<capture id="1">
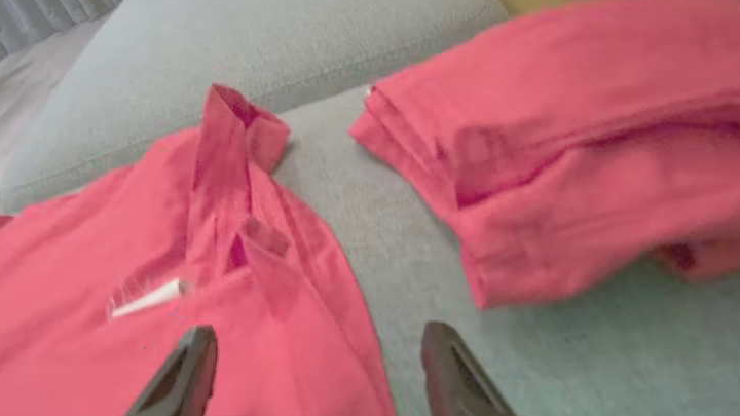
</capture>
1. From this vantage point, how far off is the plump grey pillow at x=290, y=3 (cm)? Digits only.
55.6
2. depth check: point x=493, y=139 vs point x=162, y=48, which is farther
point x=162, y=48
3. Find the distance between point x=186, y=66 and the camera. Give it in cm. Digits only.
51.4
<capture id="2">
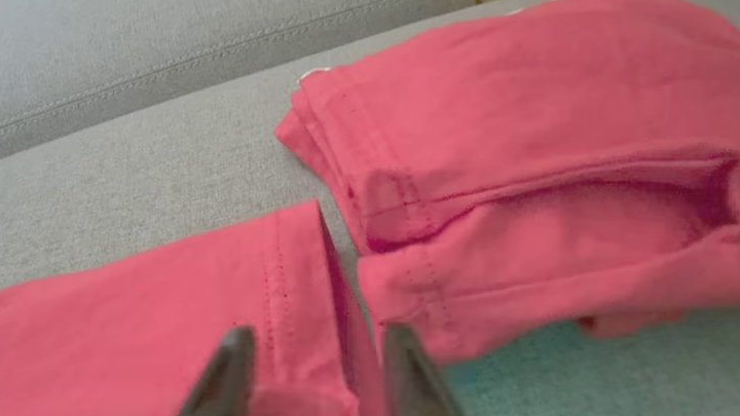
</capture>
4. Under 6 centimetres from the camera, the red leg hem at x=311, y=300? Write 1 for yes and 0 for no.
0
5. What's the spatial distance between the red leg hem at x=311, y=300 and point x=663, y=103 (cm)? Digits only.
10.7
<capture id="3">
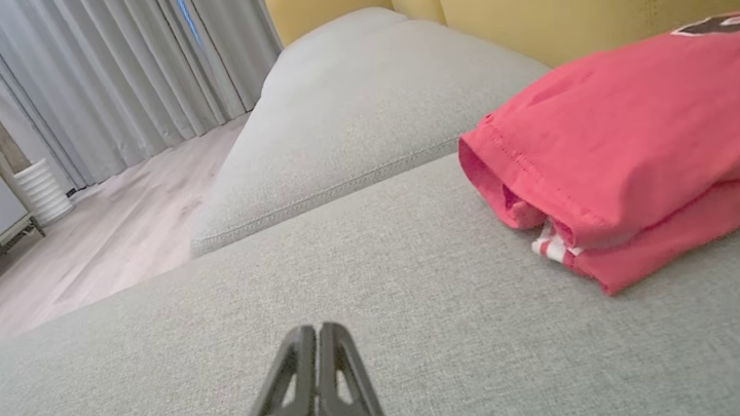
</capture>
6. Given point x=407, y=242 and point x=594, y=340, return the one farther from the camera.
point x=407, y=242
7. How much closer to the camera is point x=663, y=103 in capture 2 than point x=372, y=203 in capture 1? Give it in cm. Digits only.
5.4
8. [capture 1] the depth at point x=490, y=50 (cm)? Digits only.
19.4
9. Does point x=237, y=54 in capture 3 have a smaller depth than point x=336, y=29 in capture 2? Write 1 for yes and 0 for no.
0
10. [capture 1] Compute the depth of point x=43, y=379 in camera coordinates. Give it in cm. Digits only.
14.1
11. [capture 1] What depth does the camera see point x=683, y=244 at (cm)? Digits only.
13.6
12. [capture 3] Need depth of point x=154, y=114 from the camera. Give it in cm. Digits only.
373.2
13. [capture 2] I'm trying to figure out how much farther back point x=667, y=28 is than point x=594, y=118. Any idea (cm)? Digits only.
3.3
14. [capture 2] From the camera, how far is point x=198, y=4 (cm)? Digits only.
45.6
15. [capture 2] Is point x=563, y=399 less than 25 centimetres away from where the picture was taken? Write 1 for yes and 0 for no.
1
